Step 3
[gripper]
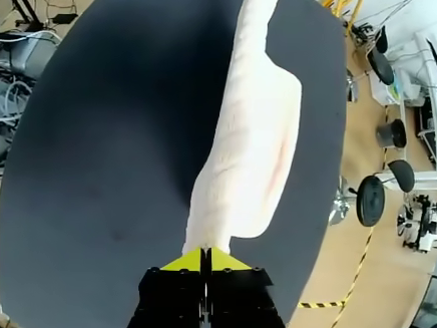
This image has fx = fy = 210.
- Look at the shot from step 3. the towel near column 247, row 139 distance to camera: 5.3 inches
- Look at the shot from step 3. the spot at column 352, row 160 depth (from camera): 56.9 inches
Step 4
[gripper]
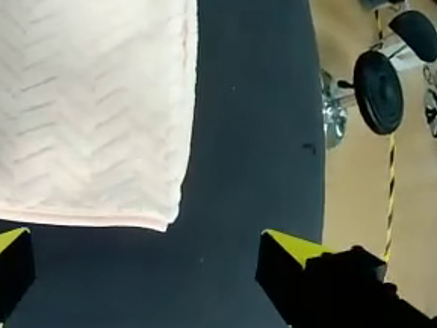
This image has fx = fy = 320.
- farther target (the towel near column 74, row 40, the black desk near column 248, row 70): the black desk
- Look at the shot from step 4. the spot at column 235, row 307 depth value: 11.0 inches
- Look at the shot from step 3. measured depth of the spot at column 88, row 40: 12.8 inches
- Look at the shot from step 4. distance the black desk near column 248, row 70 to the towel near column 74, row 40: 6.4 inches
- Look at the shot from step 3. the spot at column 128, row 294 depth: 11.9 inches
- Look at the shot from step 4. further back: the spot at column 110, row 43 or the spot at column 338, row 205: the spot at column 338, row 205
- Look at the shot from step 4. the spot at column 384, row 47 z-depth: 65.7 inches
